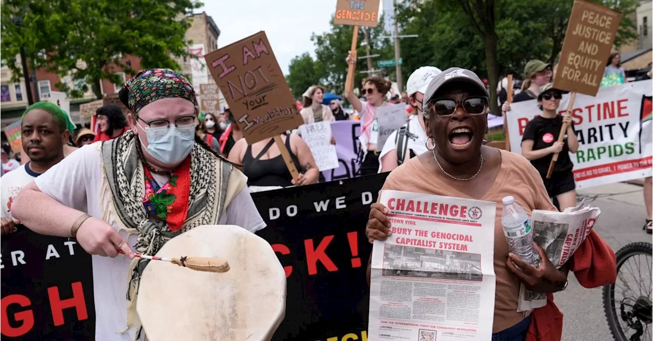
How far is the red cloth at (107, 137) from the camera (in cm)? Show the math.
Edge pixels: (95, 136), (128, 129)
Physical span: about 36.0 cm
Span in pixels = sqrt((128 - 95)^2 + (136 - 129)^2) = 34 px
Focal length: about 580 px
Distance from the camera = focal length * physical span / span in pixels = 580 * 36.0 / 34 = 614.1 cm
